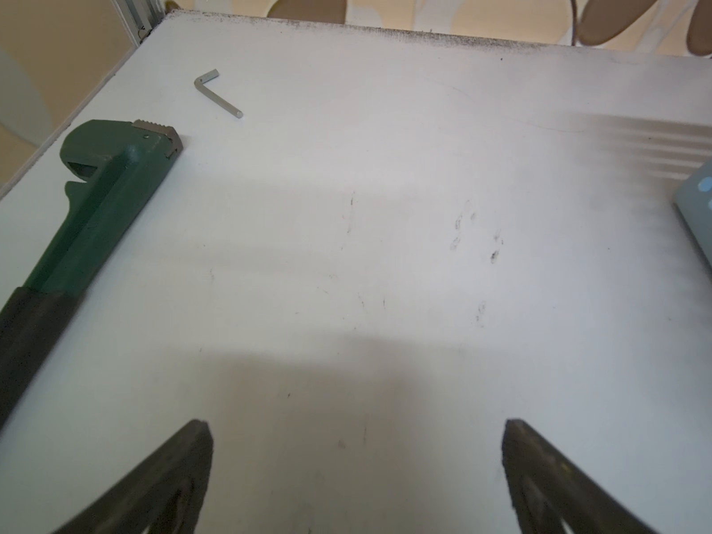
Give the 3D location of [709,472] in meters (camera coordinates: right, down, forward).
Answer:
(0.157, 0.085, 0.132)

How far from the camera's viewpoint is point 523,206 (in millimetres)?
206

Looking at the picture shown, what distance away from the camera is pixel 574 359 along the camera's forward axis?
0.155 m

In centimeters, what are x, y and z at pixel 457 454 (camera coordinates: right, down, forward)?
(4.5, 7.8, 13.4)

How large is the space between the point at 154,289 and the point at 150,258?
21 mm

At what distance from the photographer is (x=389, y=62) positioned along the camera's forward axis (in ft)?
0.973

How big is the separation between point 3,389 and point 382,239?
19.1 centimetres

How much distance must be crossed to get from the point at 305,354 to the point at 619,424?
15.3cm

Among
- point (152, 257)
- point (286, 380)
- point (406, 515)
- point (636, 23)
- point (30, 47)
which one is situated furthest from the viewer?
point (636, 23)

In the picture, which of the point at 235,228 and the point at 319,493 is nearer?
the point at 319,493

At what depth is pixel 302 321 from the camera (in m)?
0.162

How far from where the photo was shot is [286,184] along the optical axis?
0.210 metres

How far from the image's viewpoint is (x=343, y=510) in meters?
0.123

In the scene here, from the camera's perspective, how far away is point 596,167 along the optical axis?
22.8 cm

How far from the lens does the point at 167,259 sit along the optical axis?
0.177m

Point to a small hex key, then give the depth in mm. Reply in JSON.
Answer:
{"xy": [217, 95], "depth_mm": 255}

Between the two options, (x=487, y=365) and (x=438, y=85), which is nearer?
(x=487, y=365)

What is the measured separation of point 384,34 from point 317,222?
0.255 m
